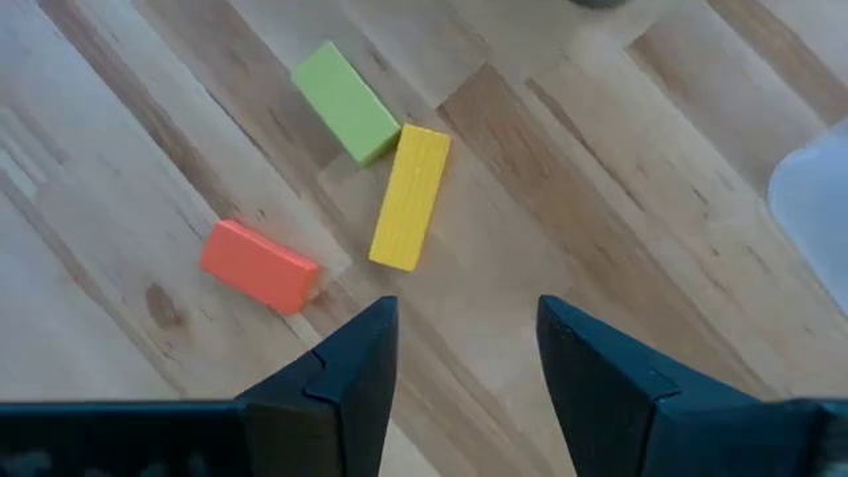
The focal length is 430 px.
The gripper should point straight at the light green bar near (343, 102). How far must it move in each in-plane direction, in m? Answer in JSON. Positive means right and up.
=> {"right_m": -0.056, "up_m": 0.044}
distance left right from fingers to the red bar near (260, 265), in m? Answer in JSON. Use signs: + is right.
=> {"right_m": -0.104}
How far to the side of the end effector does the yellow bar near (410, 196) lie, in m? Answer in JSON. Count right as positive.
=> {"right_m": -0.022}
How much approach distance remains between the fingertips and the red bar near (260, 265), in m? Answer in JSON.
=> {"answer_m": 0.118}
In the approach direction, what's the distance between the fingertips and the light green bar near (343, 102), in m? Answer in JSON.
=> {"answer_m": 0.139}
